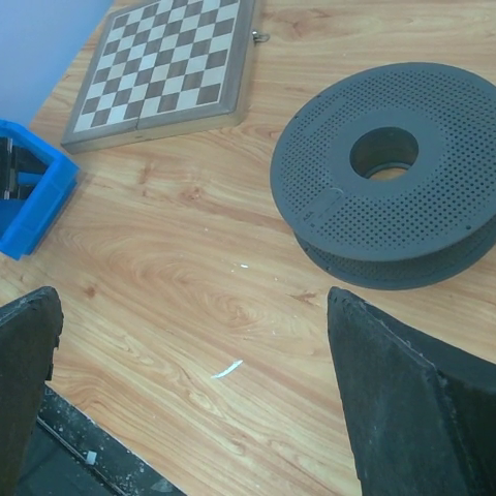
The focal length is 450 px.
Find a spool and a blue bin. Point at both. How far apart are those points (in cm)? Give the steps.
Spool: at (398, 159), depth ≈ 40.9 cm
Blue bin: at (29, 214), depth ≈ 57.7 cm
Difference across the image ≈ 41.0 cm
Depth difference = 57.7 − 40.9 = 16.8 cm
Straight-line distance = √(difference across the image² + depth difference²) = √(41.0² + 16.8²) = 44.3 cm
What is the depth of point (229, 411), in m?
0.399
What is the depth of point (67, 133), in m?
0.667
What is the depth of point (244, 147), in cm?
53.2
